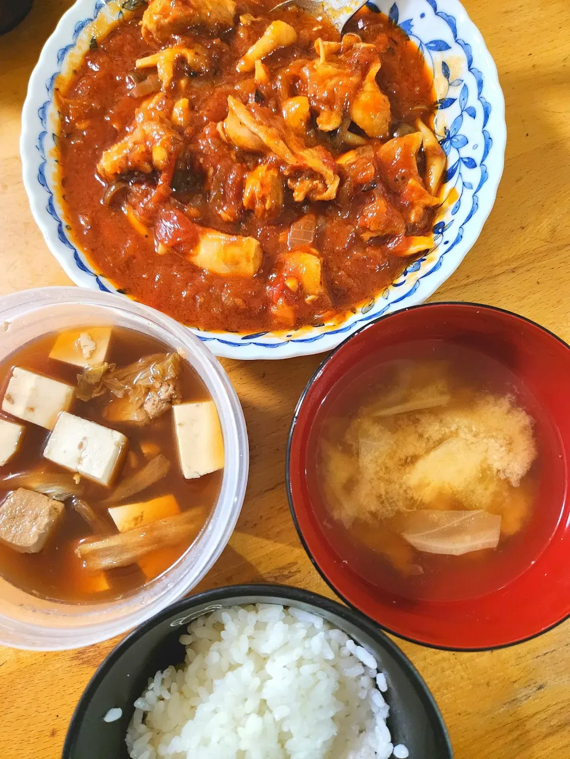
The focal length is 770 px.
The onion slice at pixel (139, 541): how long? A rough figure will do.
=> 5cm.
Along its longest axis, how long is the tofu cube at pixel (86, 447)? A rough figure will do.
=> 3cm.
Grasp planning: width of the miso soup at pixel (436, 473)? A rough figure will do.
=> 9cm.
